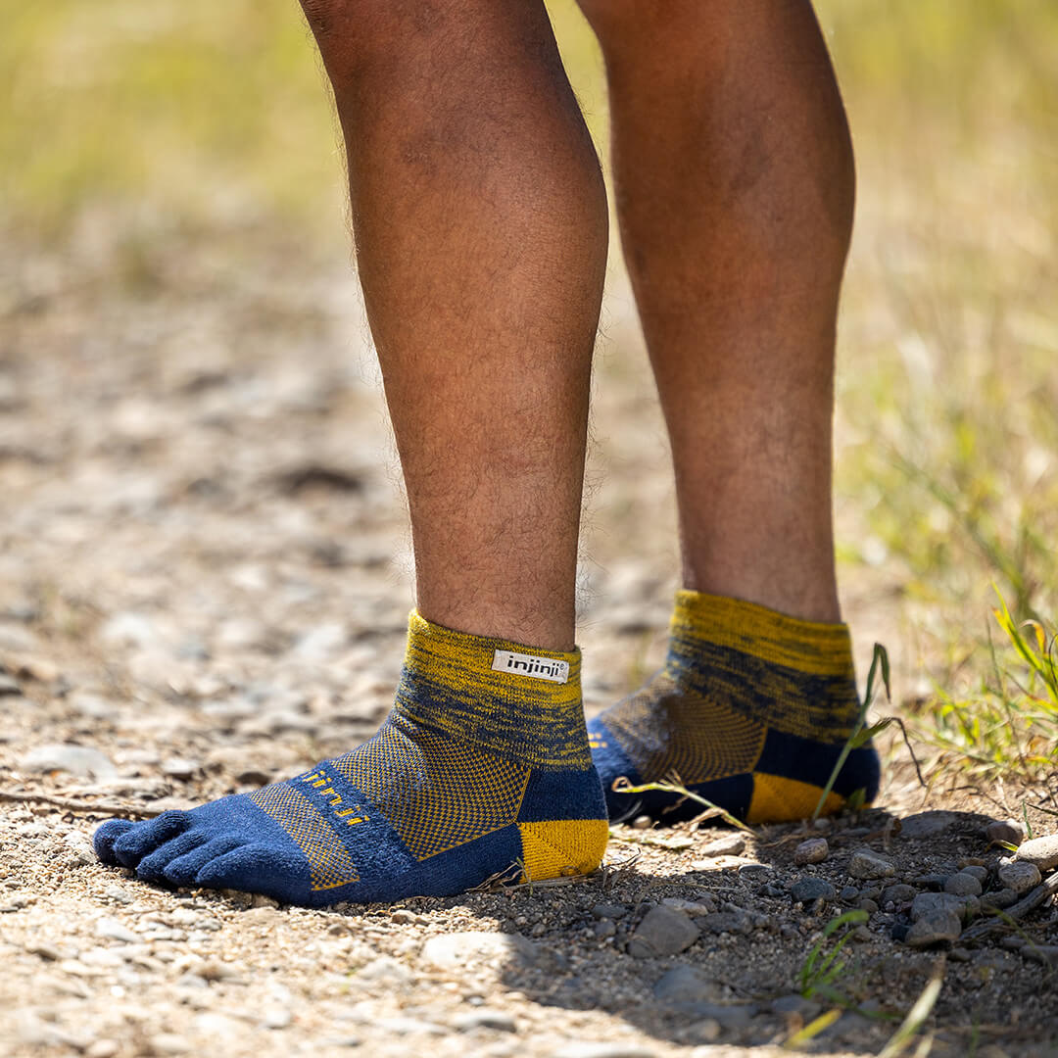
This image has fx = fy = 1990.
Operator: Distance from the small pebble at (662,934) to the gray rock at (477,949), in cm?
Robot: Looks like 9.2 centimetres.
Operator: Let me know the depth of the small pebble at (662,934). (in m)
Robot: Roughly 0.981 metres from the viewpoint.
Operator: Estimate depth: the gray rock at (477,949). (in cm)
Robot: Estimated at 96.6 centimetres.
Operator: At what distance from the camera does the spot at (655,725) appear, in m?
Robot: Maybe 1.182 metres.
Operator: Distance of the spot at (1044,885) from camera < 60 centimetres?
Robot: no
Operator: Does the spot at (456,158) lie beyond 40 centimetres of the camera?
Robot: yes
